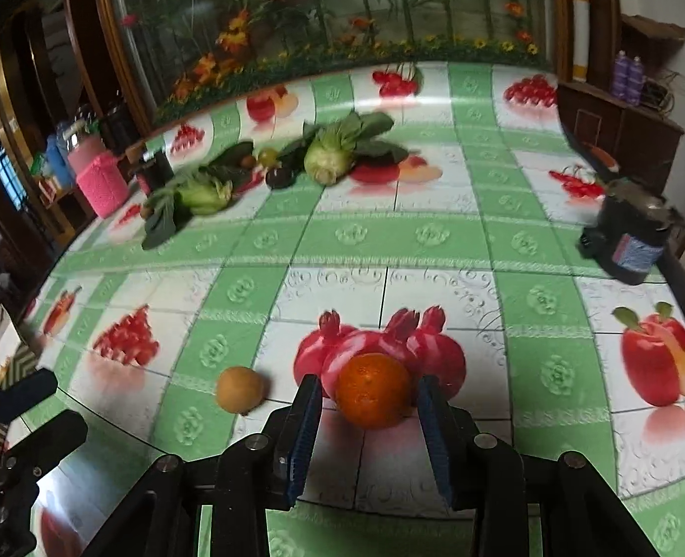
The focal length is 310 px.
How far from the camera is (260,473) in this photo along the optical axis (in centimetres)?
6.5

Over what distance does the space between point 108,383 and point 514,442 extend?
265 mm

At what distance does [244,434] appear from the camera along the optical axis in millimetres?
134

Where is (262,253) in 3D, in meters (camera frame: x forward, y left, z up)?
(0.228, 0.061, 0.019)

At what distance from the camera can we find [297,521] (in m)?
0.10

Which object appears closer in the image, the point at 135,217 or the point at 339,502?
the point at 339,502

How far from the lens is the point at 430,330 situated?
0.511 ft

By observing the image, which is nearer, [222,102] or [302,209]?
[302,209]

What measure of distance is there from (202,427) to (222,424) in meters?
0.01

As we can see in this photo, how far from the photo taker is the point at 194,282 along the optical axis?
22.4 cm

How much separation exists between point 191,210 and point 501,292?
295 millimetres

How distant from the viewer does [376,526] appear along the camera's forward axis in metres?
0.09

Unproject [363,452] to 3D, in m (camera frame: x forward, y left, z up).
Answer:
(0.119, -0.008, -0.076)

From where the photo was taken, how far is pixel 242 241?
247 millimetres

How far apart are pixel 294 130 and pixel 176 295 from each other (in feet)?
1.02

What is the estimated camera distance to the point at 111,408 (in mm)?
156

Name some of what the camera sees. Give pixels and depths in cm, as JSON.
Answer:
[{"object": "tan fruit", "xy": [239, 389], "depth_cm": 13.2}, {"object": "greens", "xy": [332, 152], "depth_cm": 27.0}, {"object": "table", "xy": [551, 231], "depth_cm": 19.1}]

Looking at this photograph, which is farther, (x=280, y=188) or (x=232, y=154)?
(x=232, y=154)
